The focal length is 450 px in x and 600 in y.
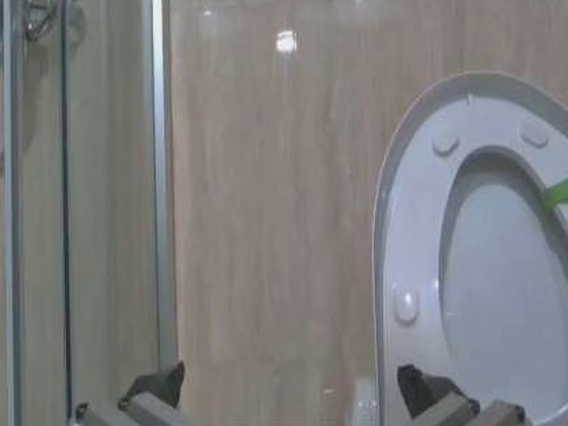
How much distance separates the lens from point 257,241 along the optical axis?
101.0cm

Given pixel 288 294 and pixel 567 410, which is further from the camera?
pixel 288 294

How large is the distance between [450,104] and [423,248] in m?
0.204

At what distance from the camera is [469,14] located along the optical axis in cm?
98.4

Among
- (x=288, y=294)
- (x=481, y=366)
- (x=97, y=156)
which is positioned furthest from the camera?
(x=288, y=294)

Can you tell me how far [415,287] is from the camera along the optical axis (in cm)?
63.5

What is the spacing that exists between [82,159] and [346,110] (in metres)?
0.559

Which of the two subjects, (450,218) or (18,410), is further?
(450,218)

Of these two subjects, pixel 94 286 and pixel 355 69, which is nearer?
pixel 94 286

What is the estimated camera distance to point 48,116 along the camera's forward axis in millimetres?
666

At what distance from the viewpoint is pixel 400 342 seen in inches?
24.36

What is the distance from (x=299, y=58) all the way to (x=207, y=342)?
0.526m

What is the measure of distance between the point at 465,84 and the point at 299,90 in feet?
1.259

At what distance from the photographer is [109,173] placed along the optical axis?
0.806 m

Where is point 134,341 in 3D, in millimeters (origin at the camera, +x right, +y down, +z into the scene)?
(-302, 192, 877)

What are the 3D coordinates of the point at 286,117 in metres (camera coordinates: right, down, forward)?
(0.002, -0.161, 1.015)

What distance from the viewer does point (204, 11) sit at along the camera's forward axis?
3.387 feet

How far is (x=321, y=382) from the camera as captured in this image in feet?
3.191

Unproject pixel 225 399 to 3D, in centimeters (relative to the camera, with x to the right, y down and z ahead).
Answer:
(-13.4, 31.5, 99.0)

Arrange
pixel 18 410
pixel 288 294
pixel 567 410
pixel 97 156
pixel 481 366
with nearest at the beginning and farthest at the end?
pixel 18 410 < pixel 567 410 < pixel 481 366 < pixel 97 156 < pixel 288 294

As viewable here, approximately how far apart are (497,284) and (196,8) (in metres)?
0.770

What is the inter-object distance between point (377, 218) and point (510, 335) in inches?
9.30

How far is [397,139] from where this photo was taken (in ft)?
2.340
